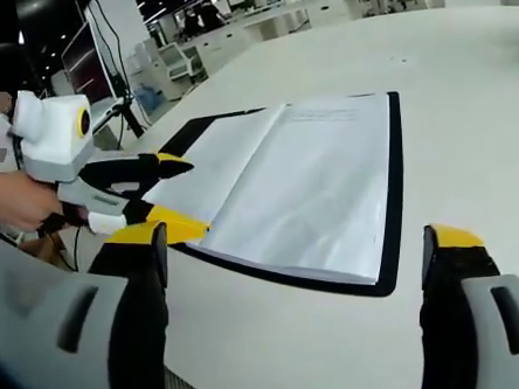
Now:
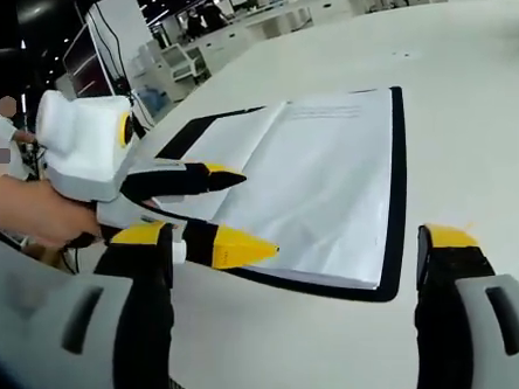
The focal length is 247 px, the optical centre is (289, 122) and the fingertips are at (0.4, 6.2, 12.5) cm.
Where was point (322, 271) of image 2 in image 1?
[323, 267]
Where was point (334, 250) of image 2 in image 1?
[335, 247]
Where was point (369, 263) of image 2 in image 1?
[369, 260]
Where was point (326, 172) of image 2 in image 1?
[326, 173]
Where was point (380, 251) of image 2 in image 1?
[378, 249]
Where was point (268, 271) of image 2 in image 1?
[269, 268]
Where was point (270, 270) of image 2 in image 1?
[272, 266]
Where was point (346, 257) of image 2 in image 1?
[346, 254]
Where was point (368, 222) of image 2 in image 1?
[367, 221]
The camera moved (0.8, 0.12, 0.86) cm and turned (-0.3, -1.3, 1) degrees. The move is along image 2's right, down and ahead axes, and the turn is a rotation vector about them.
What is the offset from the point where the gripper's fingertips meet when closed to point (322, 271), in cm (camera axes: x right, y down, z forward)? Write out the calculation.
Same point in image 1: (323, 267)
Lens distortion: too large to triangulate
Depth: about 15.6 cm
Right of the camera: about 2.4 cm
Down from the camera: about 11.0 cm
Offset = (right, down, depth) - fingertips = (2.4, 11.0, 15.6) - (0.4, 6.2, 12.5) = (2.0, 4.8, 3.1) cm
Would the fingertips close on that exact spot? no
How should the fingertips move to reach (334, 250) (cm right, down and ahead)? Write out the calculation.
Same point in image 1: (335, 247)
Lens distortion: too large to triangulate
Depth: about 16.8 cm
Right of the camera: about 3.5 cm
Down from the camera: about 9.8 cm
Offset = (right, down, depth) - fingertips = (3.5, 9.8, 16.8) - (0.4, 6.2, 12.5) = (3.1, 3.6, 4.3) cm
Would the fingertips close on that exact spot? no
